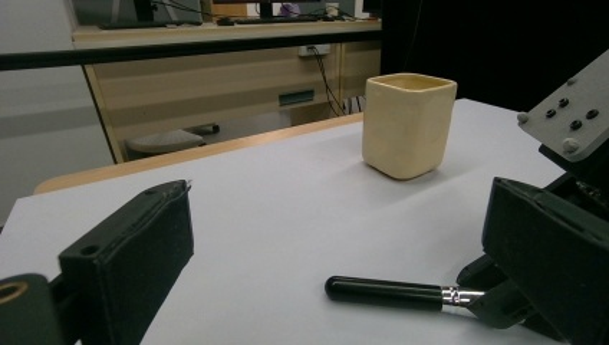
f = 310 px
[request] The brush at (381, 292) — depth? Use mm. Return JSON.
[reply] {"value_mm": 215}
[request] is the camera less than 630 mm away from the cup at (408, 125)
Return JSON.
[reply] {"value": true}
[request] how far behind the surface at (520, 177), depth-wise, is the surface at (346, 56)? Use mm. Return JSON.
[reply] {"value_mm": 1336}
[request] Depth estimate for the surface at (203, 312), please. Use mm. Return JSON.
[reply] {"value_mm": 219}
[request] What's the range from the camera to the surface at (253, 200)? Use mm. Return JSON.
[reply] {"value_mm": 349}
[request] Who's closer to the camera, the surface at (533, 160) or the surface at (29, 187)? Return JSON.
[reply] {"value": "surface at (533, 160)"}
[request] Tell me the distance from the camera to the surface at (204, 63). Use mm. Return JSON.
[reply] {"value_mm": 1366}
